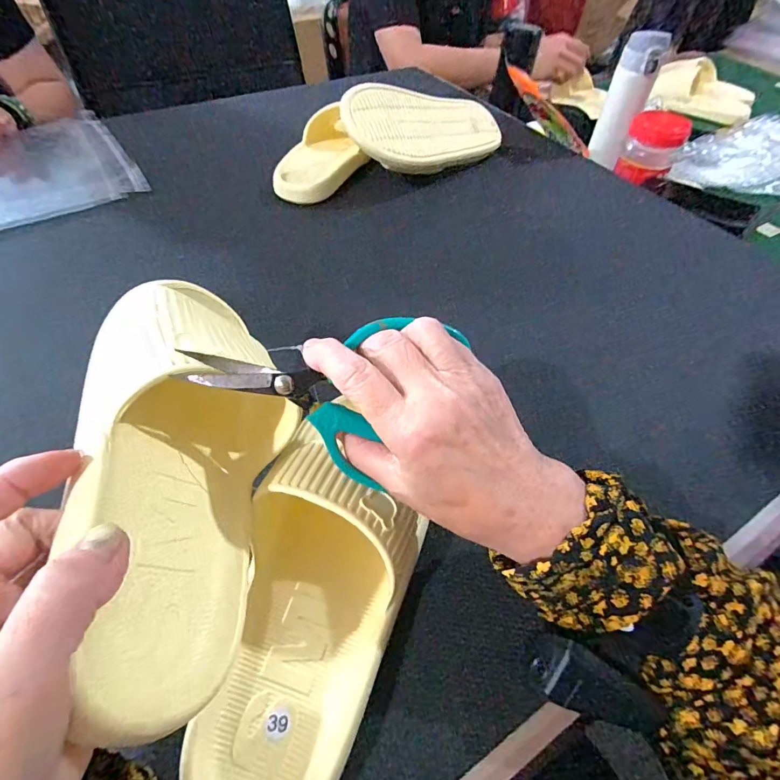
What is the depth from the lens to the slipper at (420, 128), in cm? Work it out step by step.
Edges: (339, 111), (501, 141)
Actual span across the line of sight ≈ 23.3 cm
Apparent span = √((501 − 339)² + (141 − 111)²) = 165 px
Focal length ≈ 430 px
Depth = focal length × actual span ÷ apparent span = 430 × 23.3 ÷ 165 = 60.7 cm
